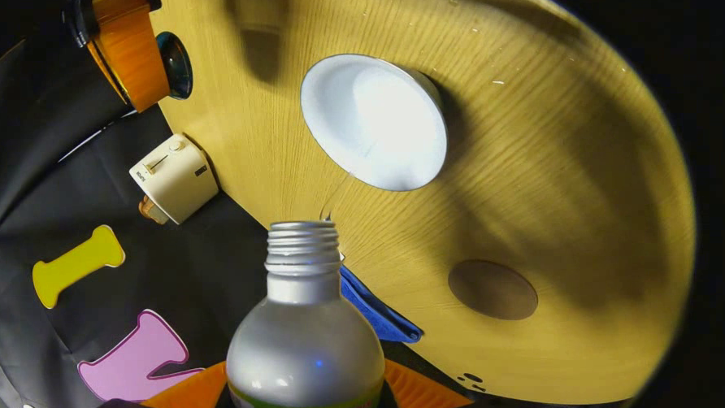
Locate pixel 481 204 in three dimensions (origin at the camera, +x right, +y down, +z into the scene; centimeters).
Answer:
(9.1, -0.3, 18.3)

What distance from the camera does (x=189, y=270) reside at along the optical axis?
19.15 inches

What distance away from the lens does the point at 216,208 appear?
23.92 inches

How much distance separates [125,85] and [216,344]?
0.539 meters

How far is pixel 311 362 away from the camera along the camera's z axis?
0.064 m

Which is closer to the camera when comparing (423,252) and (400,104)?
(400,104)

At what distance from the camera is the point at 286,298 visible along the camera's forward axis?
0.080 m

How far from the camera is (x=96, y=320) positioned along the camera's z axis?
29.0 centimetres

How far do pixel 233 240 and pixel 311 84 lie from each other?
56.4cm

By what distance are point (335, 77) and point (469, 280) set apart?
0.249 metres

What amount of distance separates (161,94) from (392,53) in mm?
157

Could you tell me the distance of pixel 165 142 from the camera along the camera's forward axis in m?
0.517

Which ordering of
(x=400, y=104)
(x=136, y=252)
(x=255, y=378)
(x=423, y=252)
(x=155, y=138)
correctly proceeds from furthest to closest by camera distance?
(x=155, y=138) → (x=136, y=252) → (x=423, y=252) → (x=400, y=104) → (x=255, y=378)

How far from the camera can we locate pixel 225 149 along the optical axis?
447mm

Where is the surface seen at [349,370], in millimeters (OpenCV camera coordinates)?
(-1, 60, 68)

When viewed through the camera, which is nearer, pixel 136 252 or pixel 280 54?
pixel 280 54

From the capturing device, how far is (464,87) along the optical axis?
0.417 ft

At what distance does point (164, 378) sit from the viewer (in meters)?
0.279

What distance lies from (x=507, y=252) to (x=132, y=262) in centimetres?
71.4

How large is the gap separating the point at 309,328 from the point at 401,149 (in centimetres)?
11.2

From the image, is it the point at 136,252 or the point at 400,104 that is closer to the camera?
the point at 400,104

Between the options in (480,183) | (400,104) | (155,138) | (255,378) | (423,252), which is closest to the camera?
(255,378)

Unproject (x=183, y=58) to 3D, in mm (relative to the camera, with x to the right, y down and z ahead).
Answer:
(-104, -116, 114)
